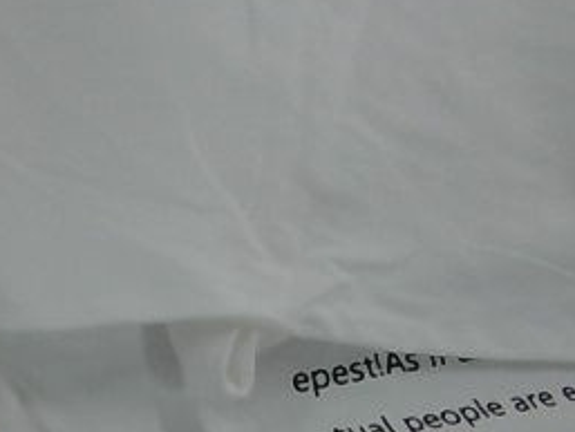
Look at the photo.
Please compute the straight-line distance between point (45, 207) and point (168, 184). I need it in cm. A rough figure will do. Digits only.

4

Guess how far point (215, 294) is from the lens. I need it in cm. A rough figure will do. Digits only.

33

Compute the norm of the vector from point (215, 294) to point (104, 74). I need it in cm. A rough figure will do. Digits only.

8

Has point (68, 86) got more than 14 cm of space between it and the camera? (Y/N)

Y.

